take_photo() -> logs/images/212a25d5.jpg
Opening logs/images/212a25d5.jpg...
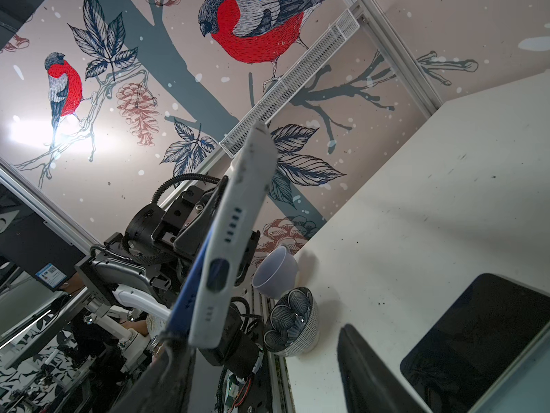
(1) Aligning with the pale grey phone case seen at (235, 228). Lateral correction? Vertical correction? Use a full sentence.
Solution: Aligning the claw with the pale grey phone case seen at (235, 228) in the tool frame takes 0.8 cm left and 5.1 cm up.
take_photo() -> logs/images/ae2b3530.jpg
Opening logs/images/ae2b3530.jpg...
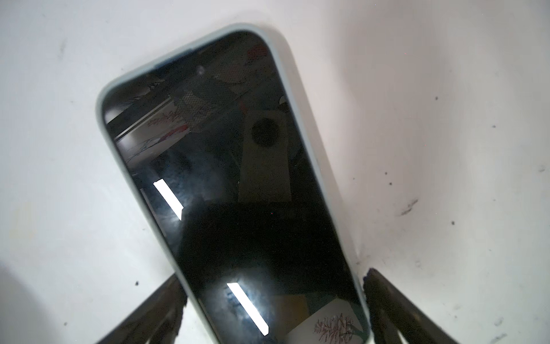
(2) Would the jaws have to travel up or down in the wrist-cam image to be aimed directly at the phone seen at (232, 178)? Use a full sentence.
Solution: Per the wrist feed, pointing the jaws at the phone seen at (232, 178) needs a move up.
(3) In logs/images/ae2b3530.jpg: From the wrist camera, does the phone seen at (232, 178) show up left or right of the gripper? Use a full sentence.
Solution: The side of the gripper that the phone seen at (232, 178) is on is the left.
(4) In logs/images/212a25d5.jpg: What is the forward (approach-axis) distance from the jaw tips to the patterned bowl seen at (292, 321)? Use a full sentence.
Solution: Along the tool axis, the patterned bowl seen at (292, 321) sits beyond the tool tip by 23.6 cm.
